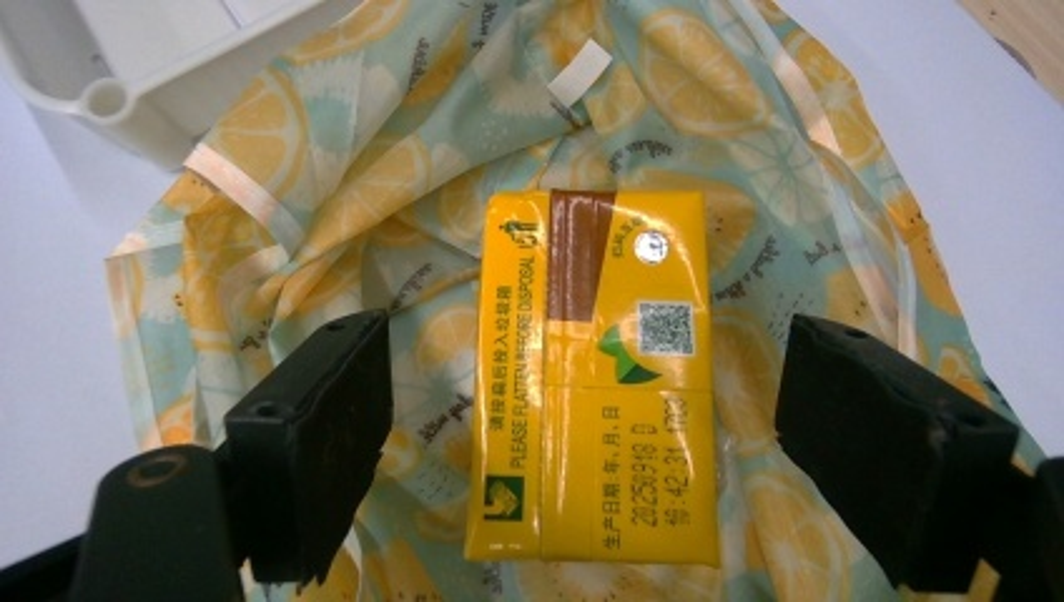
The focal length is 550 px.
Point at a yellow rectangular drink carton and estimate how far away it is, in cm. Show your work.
Location: (590, 377)
Edges: (592, 191), (592, 560)
Size in pixels = 560 - 191 = 369 px
Physical size ≈ 6.2 cm
Distance = focal length * physical size / size in pixels = 550 * 6.2 / 369 = 9.2 cm
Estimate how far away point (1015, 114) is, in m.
0.228
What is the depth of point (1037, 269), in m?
0.212
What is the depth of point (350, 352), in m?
0.082
